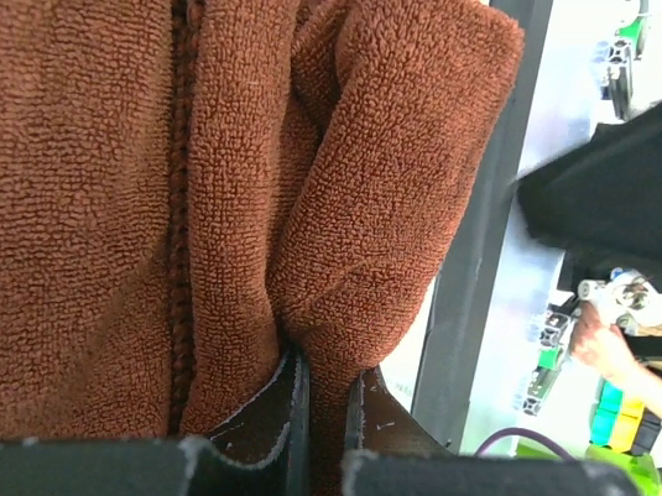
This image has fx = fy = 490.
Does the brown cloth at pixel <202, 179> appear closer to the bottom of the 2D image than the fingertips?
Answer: No
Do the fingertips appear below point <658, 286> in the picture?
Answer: Yes
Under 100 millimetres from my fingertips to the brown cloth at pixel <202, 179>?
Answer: Yes
